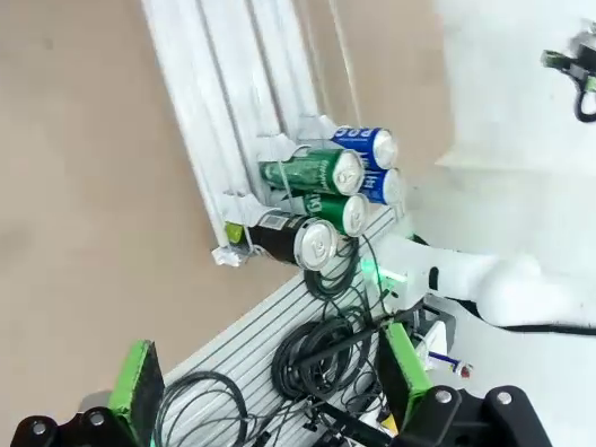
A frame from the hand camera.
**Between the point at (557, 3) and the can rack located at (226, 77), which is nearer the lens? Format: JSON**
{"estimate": "can rack located at (226, 77)"}

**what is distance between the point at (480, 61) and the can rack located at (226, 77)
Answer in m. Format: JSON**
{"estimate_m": 1.634}

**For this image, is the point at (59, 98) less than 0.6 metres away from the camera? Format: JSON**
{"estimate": true}

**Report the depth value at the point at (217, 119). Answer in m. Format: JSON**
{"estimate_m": 0.469}

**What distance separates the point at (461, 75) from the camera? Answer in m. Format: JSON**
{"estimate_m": 1.776}

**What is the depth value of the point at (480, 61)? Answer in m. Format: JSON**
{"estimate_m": 1.676}

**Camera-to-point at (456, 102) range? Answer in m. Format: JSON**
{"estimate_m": 1.851}

